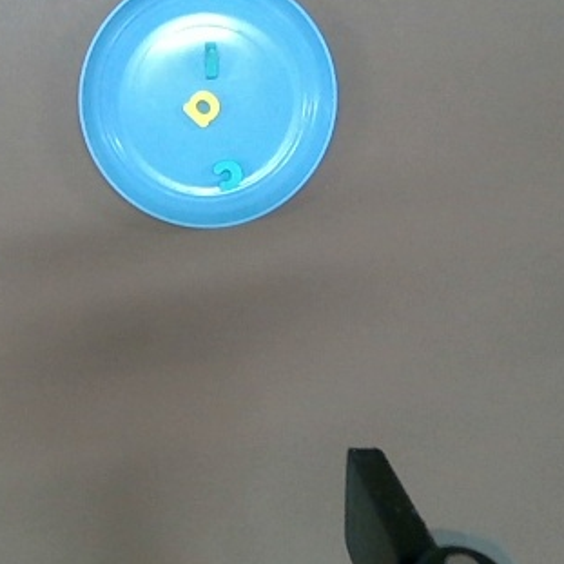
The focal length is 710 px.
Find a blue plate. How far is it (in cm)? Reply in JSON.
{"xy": [209, 77], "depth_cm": 54.7}
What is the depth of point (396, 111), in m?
0.569
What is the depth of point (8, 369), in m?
0.590
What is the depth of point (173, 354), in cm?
59.4
